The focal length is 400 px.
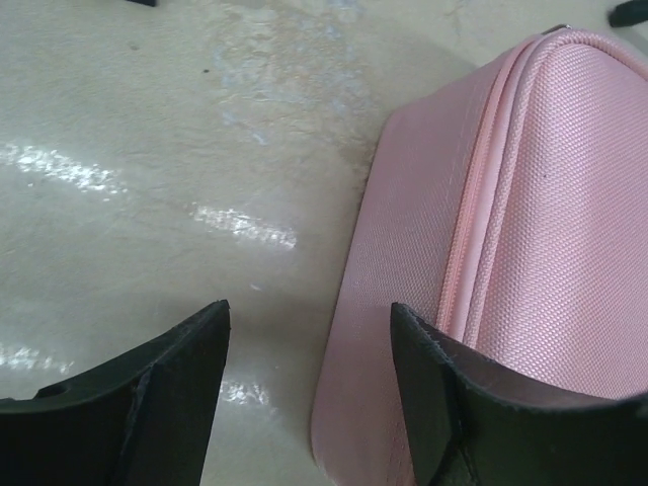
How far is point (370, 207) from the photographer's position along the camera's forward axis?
0.201 meters

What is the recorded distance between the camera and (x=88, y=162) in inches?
6.58

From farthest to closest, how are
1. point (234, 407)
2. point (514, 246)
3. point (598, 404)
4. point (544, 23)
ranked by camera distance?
point (544, 23) > point (234, 407) > point (514, 246) > point (598, 404)

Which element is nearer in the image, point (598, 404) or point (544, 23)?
point (598, 404)

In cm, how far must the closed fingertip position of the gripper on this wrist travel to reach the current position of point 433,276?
4.8

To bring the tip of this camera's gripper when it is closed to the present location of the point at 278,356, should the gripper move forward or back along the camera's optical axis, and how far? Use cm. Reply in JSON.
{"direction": "forward", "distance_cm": 5.2}

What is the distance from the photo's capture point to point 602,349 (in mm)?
150

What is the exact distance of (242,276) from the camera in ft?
0.633

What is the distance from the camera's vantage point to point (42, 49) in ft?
0.527

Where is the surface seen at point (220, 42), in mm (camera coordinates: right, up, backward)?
(-53, 99, -189)

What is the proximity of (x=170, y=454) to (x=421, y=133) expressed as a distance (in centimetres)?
15.5

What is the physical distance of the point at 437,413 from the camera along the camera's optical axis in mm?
86

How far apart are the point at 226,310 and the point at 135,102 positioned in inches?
4.11

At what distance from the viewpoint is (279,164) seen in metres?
0.201

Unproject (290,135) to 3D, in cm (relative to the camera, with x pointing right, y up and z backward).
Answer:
(-2.1, 5.7, -20.3)

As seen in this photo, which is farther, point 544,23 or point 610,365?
point 544,23

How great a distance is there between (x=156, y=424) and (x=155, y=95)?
0.148 meters

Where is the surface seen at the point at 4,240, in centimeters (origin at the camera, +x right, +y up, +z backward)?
(-13.0, 0.2, -15.5)

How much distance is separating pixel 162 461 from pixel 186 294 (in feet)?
0.339

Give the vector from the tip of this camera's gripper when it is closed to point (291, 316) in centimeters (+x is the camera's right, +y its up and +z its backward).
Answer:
(-1.2, -1.2, -5.5)

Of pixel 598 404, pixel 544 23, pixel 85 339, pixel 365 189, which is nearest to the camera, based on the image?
pixel 598 404

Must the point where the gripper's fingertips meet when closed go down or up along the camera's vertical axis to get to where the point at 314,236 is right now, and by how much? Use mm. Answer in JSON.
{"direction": "up", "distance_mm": 30}

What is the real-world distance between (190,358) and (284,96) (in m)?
0.145

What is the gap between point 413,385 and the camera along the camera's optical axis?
110mm

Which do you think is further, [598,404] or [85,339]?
[85,339]

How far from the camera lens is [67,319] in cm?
16.4
